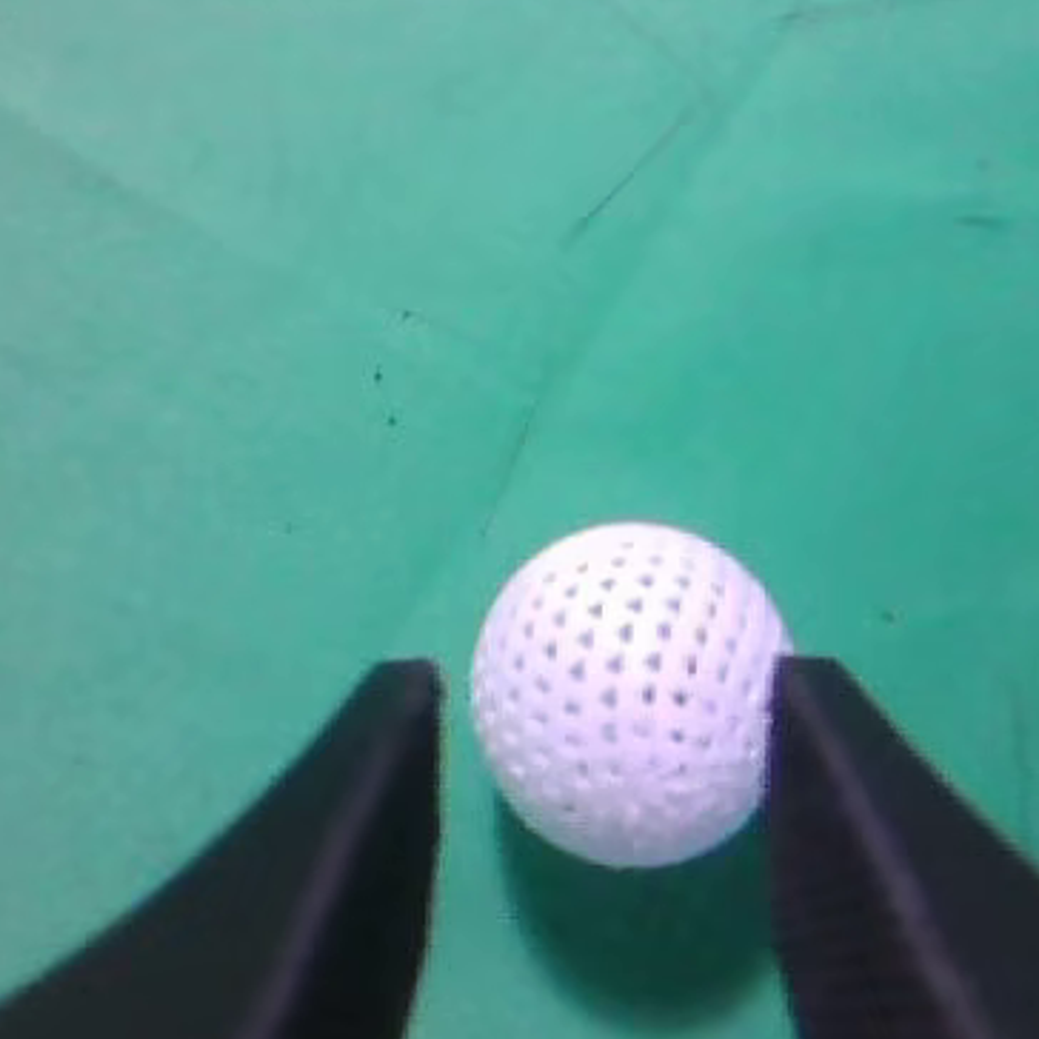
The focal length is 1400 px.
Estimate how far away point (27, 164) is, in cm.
21.9
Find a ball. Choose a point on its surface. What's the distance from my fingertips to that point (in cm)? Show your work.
Where the fingertips would meet: at (615, 765), depth ≈ 12.0 cm
Ball: at (629, 652), depth ≈ 15.6 cm
Ahead = object depth - fingertip depth = 15.6 - 12.0 = 3.6 cm
Right of the fingertips ≈ 0.2 cm
Down from the fingertips ≈ -0.3 cm
Straight-line distance = sqrt(ahead^2 + right^2 + down^2) = sqrt(3.6^2 + 0.2^2 + (-0.3)^2) = 3.6 cm
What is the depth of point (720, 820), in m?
0.105
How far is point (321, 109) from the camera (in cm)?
22.0
